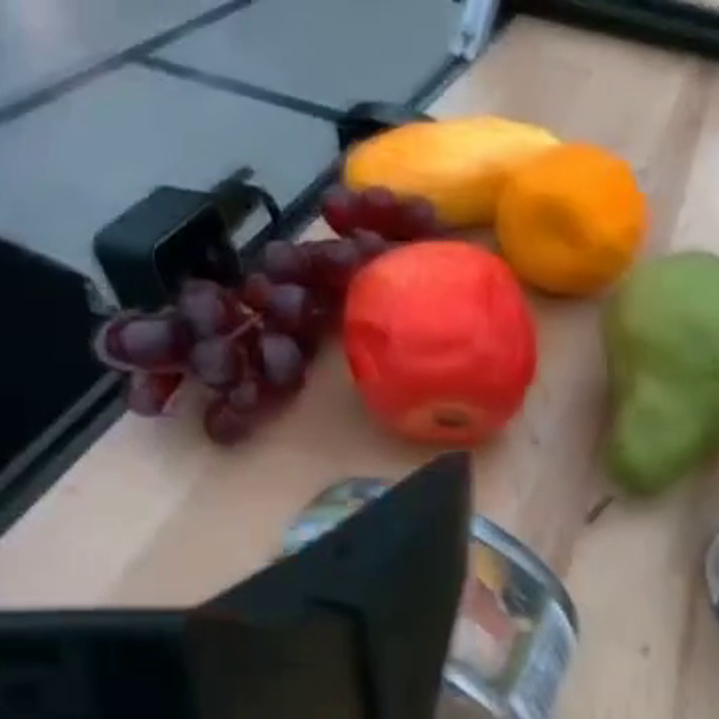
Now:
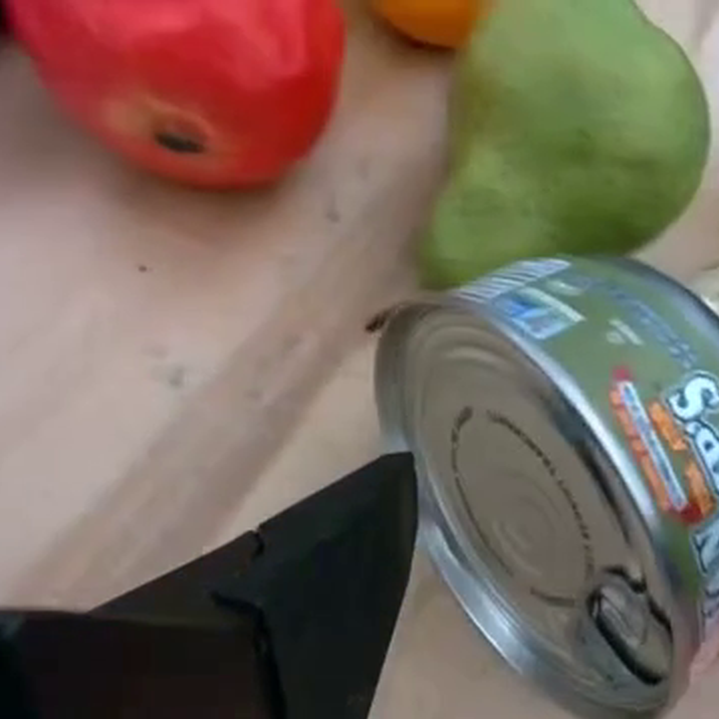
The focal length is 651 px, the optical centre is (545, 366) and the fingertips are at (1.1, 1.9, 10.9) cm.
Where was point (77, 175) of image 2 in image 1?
[371, 445]
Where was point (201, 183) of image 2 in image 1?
[461, 442]
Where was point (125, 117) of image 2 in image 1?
[420, 415]
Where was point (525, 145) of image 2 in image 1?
[677, 377]
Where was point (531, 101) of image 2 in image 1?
[675, 347]
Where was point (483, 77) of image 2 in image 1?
[637, 335]
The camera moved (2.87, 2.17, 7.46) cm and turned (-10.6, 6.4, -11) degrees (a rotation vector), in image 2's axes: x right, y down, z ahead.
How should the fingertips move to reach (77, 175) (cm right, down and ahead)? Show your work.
Same point in image 1: (371, 445)
Lens distortion: small
Without the rotation = (371, 445) rotated by (10.6, -6.4, 11) degrees = (290, 282)
Disparity in x = 290 − 77 = 213 px
Pixels from centre = 290 − 545 = -255 px
Depth = (focal length × move right − pixels from centre × move ahead) ÷ disparity = (651 × 2.87 − (-255) × 7.46) ÷ 213 = (1868.37 − (-1902.3)) ÷ 213 = 3770.67 ÷ 213 = 17.7 cm
Right of the camera ≈ -12.9 cm
Down from the camera ≈ -5.3 cm
Offset = (right, down, depth) − fingertips = (-12.9, -5.3, 17.7) − (1.1, 1.9, 10.9) = (-14.0, -7.2, 6.8) cm
Is that point where the fingertips would close? no
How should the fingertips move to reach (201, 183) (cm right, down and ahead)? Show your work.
Same point in image 1: (461, 442)
Lens distortion: small
Without the rotation = (461, 442) rotated by (10.6, -6.4, 11) degrees = (385, 297)
Disparity in x = 385 − 201 = 184 px
Pixels from centre = 385 − 545 = -160 px
Depth = (focal length × move right − pixels from centre × move ahead) ÷ disparity = (651 × 2.87 − (-160) × 7.46) ÷ 184 = (1868.37 − (-1193.6)) ÷ 184 = 3061.97 ÷ 184 = 16.6 cm
Right of the camera = (x − centre x) × depth ÷ focal length = (201 − 545) × 16.6 ÷ 651 = -8.8 cm
Down from the camera = (y − centre y) × depth ÷ focal length = (183 − 366) × 16.6 ÷ 651 = -4.7 cm
Offset = (right, down, depth) − fingertips = (-8.8, -4.7, 16.6) − (1.1, 1.9, 10.9) = (-9.9, -6.6, 5.7) cm
Is that point where the fingertips would close? no
